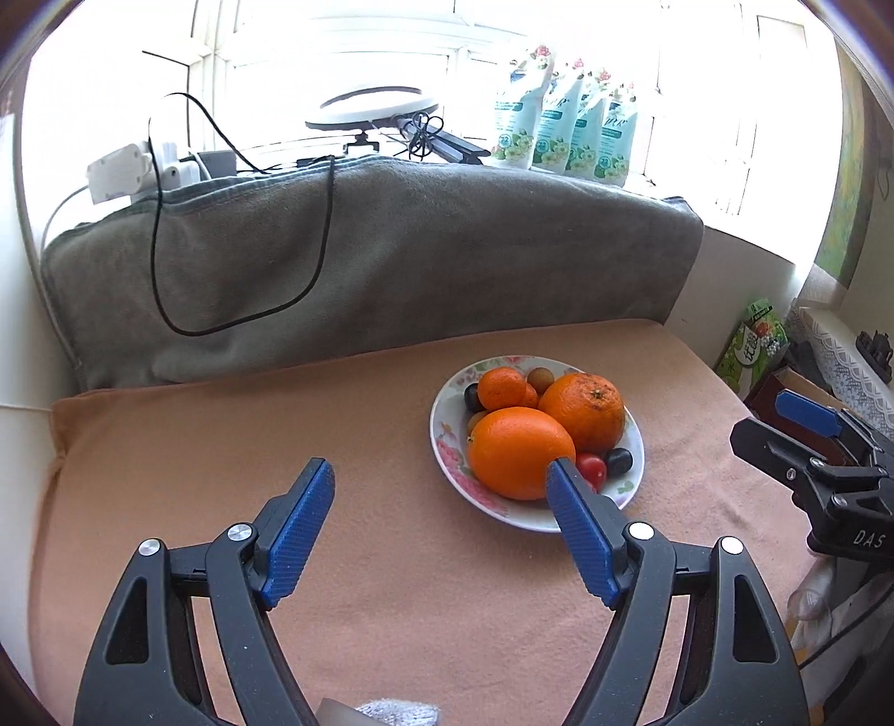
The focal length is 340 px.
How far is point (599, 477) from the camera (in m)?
0.226
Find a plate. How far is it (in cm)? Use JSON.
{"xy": [448, 419], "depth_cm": 27.3}
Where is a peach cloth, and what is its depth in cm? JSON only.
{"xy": [420, 598], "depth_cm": 18.3}
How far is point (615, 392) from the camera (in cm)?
25.6
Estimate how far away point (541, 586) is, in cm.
19.0
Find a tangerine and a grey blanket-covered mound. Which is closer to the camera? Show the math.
Tangerine: pixel (513, 444), depth ~ 21.1 cm
Grey blanket-covered mound: pixel (436, 251), depth ~ 28.5 cm
Comparison: 21.1 < 28.5
Closer: tangerine
